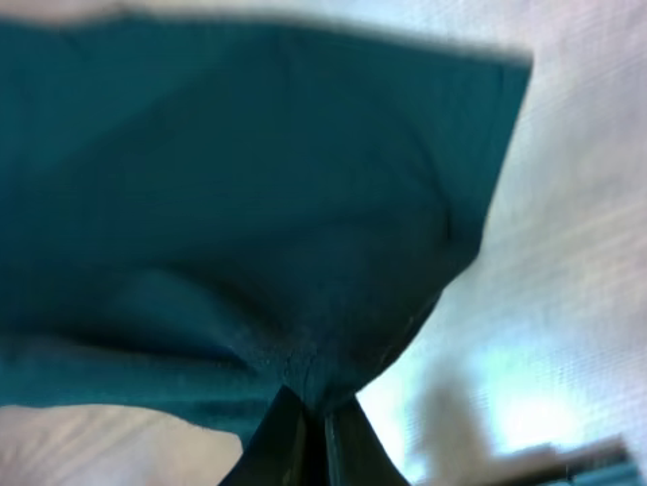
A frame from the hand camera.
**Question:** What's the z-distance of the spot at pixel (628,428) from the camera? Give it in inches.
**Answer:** 14.2 inches

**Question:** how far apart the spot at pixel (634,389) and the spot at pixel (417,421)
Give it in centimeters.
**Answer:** 17.8 centimeters

